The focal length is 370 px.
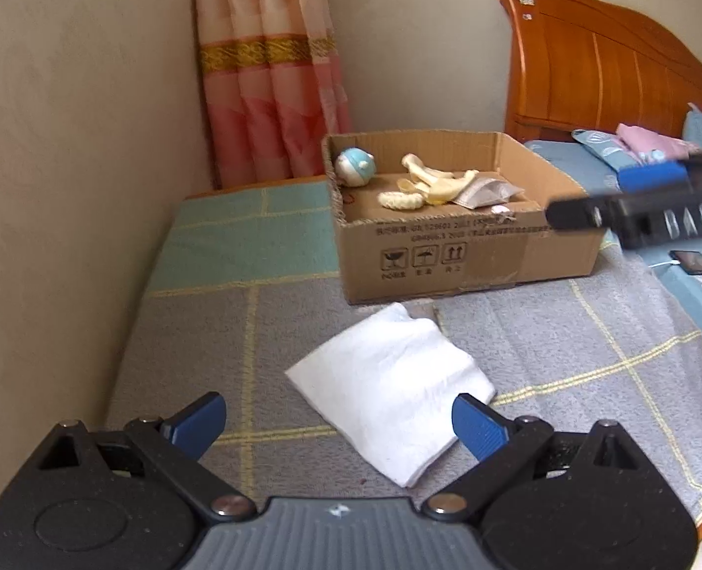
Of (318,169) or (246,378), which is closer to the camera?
(246,378)

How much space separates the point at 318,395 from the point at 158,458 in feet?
0.500

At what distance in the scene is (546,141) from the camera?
1.058 m

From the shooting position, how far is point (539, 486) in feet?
0.189

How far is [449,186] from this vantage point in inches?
15.70

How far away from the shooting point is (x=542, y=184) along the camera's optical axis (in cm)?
38.9

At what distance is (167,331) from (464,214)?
0.843ft

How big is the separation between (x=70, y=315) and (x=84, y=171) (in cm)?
12.7

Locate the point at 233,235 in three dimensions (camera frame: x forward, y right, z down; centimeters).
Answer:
(39.6, -13.1, -5.7)

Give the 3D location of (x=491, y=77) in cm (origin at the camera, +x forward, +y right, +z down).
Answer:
(110.5, 50.7, -75.4)

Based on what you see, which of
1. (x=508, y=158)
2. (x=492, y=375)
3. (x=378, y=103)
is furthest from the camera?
(x=378, y=103)

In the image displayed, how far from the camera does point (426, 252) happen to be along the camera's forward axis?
27.8 centimetres

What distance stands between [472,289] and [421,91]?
106.0 cm

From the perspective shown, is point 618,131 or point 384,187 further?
point 618,131

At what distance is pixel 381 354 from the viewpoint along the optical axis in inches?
9.28

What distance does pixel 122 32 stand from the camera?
11.35 inches

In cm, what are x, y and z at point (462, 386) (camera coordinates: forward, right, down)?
(22.5, 7.3, 6.5)

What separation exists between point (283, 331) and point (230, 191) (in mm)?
291

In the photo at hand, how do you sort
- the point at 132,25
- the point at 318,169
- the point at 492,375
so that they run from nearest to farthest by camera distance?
the point at 492,375
the point at 132,25
the point at 318,169

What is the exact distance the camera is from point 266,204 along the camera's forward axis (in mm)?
448

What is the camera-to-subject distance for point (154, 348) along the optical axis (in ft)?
0.885

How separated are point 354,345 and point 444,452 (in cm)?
9.1
